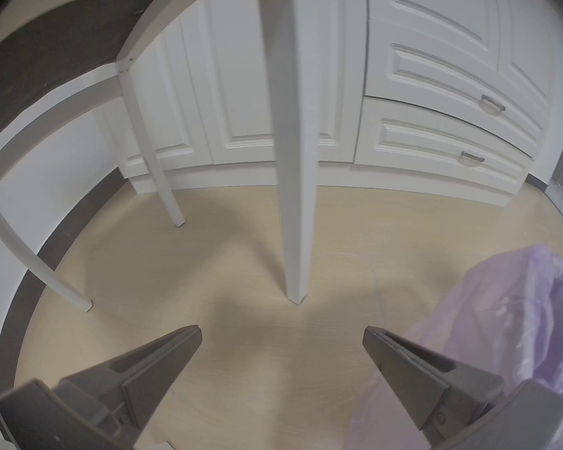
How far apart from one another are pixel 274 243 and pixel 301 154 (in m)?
0.286

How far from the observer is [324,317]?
265mm

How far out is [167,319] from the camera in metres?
0.266

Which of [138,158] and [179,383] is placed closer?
[179,383]

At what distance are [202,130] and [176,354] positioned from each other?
1.705 ft

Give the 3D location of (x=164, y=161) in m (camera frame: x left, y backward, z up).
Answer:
(0.373, -0.502, 0.212)

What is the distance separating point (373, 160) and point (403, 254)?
0.888ft

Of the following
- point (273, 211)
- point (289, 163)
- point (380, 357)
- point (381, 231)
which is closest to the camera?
point (380, 357)

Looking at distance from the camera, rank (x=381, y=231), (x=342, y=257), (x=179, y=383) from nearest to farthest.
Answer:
(x=179, y=383), (x=342, y=257), (x=381, y=231)

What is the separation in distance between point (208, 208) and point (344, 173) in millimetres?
408

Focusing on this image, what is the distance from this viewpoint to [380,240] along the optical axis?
377 millimetres

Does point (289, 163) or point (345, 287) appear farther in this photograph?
point (345, 287)

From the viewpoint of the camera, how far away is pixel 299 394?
182 millimetres

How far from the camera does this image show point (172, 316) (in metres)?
0.271

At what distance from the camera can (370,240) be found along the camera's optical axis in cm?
37.9

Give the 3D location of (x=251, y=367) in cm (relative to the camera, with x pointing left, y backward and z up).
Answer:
(4.4, -21.2, -20.7)

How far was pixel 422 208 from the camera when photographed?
17.99 inches

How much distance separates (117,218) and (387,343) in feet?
2.588

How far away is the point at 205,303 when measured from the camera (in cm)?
29.1

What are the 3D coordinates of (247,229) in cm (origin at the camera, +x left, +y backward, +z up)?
(8.0, -42.6, -1.0)

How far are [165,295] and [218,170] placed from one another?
1.266 feet

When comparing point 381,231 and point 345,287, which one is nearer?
point 345,287

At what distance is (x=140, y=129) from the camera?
274mm
